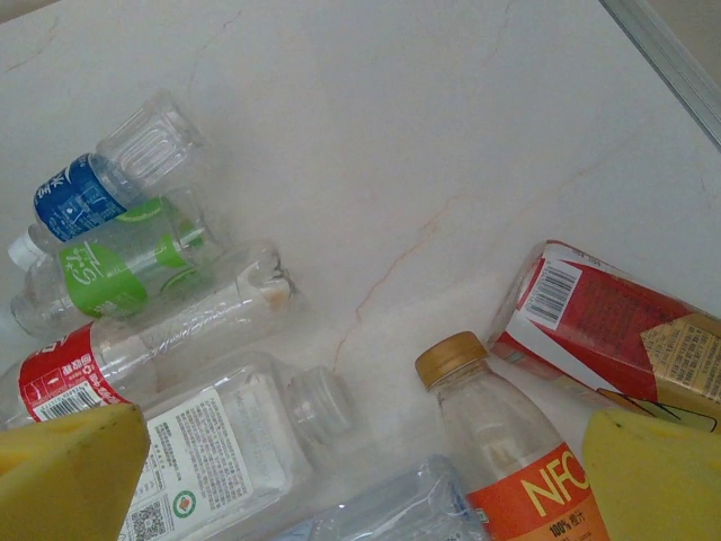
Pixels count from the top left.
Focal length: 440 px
If the arm jogs its gripper a bit to the left in the camera image, does that move it toward or away from the orange-label bottle @ x=513, y=462? Answer in JSON.
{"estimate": "away from"}

From the camera's view, if a tape measure were pulled out from the gripper to reach the red pack, which way would it extend, right or left? Answer in JSON.
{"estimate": "right"}

If objects were handed over in order from the top of the image to the bottom, which of the red pack or the orange-label bottle @ x=513, y=462 would be handed over first? Answer in JSON.
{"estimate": "the red pack"}

To centre the red pack in the frame, would a left or right pan of the camera help? Answer in JSON.
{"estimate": "right"}

Suppose the orange-label bottle @ x=513, y=462 is slid to the right in the camera's view while the gripper stays still. Relative to the gripper, is the orange-label bottle @ x=513, y=462 moving away from it or toward it? Answer in JSON.
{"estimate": "away from it"}

